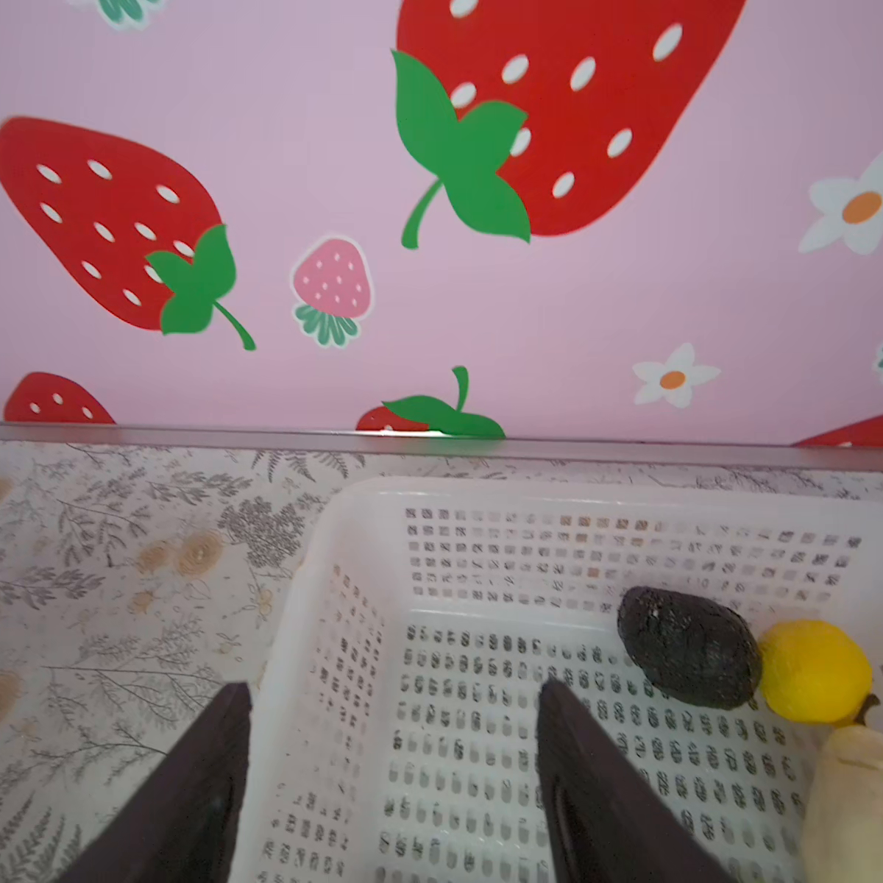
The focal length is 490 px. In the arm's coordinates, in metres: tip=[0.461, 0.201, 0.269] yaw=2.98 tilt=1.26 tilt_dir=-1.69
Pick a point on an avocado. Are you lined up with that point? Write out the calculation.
Avocado: pixel (689, 649)
Where the gripper would land, going straight down: (452, 874)
Offset right in the picture ≈ 0.139 m
Offset up in the picture ≈ 0.079 m
Picture right, in the arm's axes = (cos(yaw), sin(yaw)) = (cos(2.98), sin(2.98)) = (-0.987, 0.161)
Picture up, in the arm's axes = (-sin(yaw), cos(yaw)) = (-0.161, -0.987)
Move = offset right · picture right + offset up · picture up = 0.139 · (-0.987, 0.161) + 0.079 · (-0.161, -0.987) = (-0.150, -0.056) m
Goal = tip + move = (0.461, 0.201) + (-0.150, -0.056) = (0.311, 0.145) m
Length of the move = √((-0.150)² + (-0.056)²) = 0.160 m
Lined up (within 0.02 m)? 0.160 ≥ 0.02, so no
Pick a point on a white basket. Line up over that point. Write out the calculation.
White basket: pixel (458, 498)
Where the gripper would land, going straight down: (452, 874)
Offset right in the picture ≈ 0.022 m
Offset up in the picture ≈ 0.156 m
Picture right, in the arm's axes = (cos(yaw), sin(yaw)) = (cos(2.98), sin(2.98)) = (-0.987, 0.161)
Picture up, in the arm's axes = (-sin(yaw), cos(yaw)) = (-0.161, -0.987)
Move = offset right · picture right + offset up · picture up = 0.022 · (-0.987, 0.161) + 0.156 · (-0.161, -0.987) = (-0.047, -0.150) m
Goal = tip + move = (0.461, 0.201) + (-0.047, -0.150) = (0.414, 0.051) m
Length of the move = √((-0.047)² + (-0.150)²) = 0.157 m
Already lined up (within 0.02 m)? 0.157 ≥ 0.02, so no
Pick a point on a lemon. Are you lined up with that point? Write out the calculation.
Lemon: pixel (814, 671)
Where the gripper would land, going straight down: (452, 874)
Offset right in the picture ≈ 0.199 m
Offset up in the picture ≈ 0.067 m
Picture right, in the arm's axes = (cos(yaw), sin(yaw)) = (cos(2.98), sin(2.98)) = (-0.987, 0.161)
Picture up, in the arm's axes = (-sin(yaw), cos(yaw)) = (-0.161, -0.987)
Move = offset right · picture right + offset up · picture up = 0.199 · (-0.987, 0.161) + 0.067 · (-0.161, -0.987) = (-0.207, -0.034) m
Goal = tip + move = (0.461, 0.201) + (-0.207, -0.034) = (0.254, 0.167) m
Length of the move = √((-0.207)² + (-0.034)²) = 0.210 m
Lined up (within 0.02 m)? 0.210 ≥ 0.02, so no
